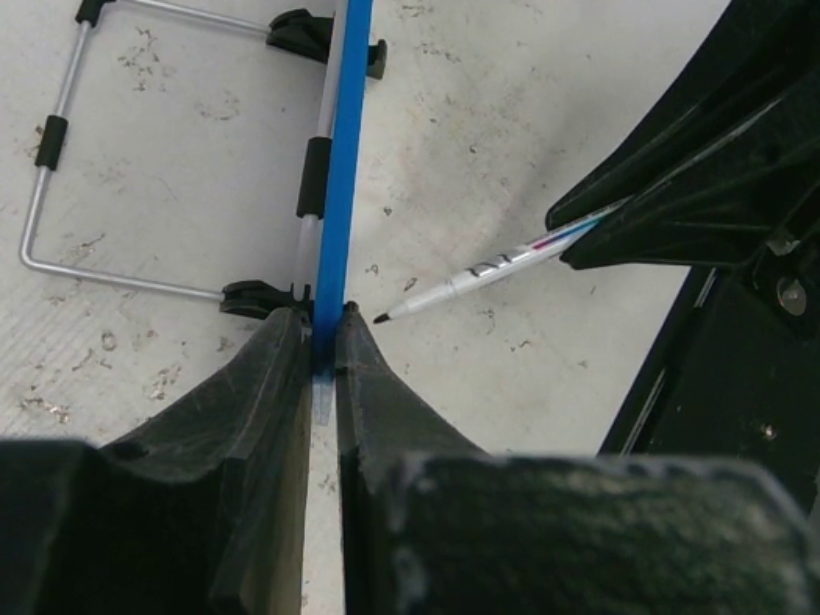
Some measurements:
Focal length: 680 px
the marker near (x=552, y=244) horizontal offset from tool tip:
right by 90 millimeters
